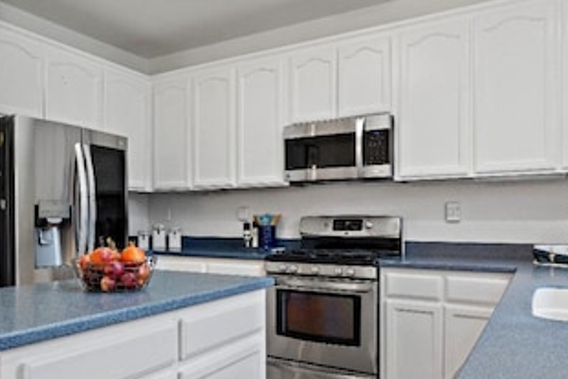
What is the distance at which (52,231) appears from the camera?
118 inches

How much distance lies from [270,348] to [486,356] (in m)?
2.66

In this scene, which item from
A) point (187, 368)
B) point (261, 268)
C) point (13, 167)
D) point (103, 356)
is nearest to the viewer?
point (103, 356)

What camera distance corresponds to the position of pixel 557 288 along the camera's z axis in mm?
2024

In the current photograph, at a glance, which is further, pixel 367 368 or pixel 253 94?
pixel 253 94

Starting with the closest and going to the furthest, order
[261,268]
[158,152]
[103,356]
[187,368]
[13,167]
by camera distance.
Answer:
[103,356] → [187,368] → [13,167] → [261,268] → [158,152]

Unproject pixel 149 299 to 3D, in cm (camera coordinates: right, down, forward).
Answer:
(-41, 34, 156)

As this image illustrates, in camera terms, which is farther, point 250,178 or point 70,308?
point 250,178

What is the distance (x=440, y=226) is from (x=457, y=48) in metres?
1.10

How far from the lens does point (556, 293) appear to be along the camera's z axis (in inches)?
77.2

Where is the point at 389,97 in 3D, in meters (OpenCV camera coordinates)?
(0.65, -0.56, 3.50)

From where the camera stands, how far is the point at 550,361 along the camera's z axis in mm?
861

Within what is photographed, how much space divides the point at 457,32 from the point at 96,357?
2.85 m

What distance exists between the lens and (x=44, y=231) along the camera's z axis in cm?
296

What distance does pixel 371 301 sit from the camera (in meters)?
3.13

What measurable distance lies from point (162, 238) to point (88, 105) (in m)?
1.26

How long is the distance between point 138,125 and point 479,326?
2935 millimetres

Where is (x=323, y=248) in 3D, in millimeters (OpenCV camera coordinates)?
(272, 435, 3841)

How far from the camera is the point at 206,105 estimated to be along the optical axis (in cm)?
419

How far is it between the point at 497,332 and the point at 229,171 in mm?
3096

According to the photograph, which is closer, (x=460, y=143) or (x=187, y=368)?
(x=187, y=368)

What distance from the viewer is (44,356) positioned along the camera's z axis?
117cm

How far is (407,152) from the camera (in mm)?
3424
